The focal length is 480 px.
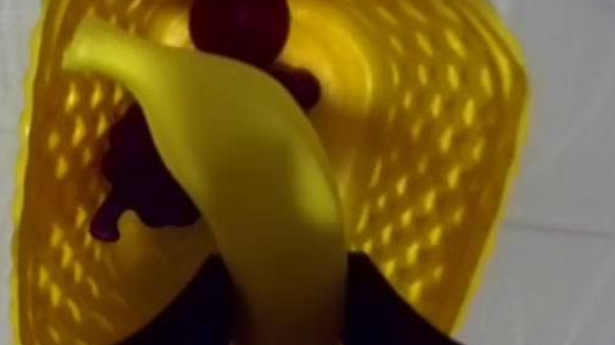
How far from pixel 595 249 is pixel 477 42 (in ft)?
0.82

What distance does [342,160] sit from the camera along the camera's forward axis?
262mm

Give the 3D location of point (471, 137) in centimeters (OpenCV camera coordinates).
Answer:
(7.1, -1.5, 20.1)

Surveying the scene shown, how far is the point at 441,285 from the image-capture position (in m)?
0.21

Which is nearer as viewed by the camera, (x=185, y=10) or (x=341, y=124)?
(x=185, y=10)

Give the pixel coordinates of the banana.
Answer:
[236,151]

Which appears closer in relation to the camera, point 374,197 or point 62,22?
point 62,22

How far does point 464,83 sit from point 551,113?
0.13 metres

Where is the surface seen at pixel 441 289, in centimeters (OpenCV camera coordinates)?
(6.0, 5.3, 20.6)

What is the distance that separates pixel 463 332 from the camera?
0.32m

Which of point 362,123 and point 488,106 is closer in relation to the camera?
point 488,106

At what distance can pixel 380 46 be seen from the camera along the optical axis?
0.782ft

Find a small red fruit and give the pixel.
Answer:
(237,11)

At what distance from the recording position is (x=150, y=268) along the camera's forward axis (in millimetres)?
232

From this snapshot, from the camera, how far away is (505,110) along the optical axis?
0.18 m

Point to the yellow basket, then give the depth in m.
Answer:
[439,114], 0.219 m

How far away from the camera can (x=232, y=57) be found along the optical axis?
204 mm

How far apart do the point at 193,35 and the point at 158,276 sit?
0.395 feet

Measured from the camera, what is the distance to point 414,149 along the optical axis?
23.7 cm

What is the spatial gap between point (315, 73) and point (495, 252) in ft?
0.57
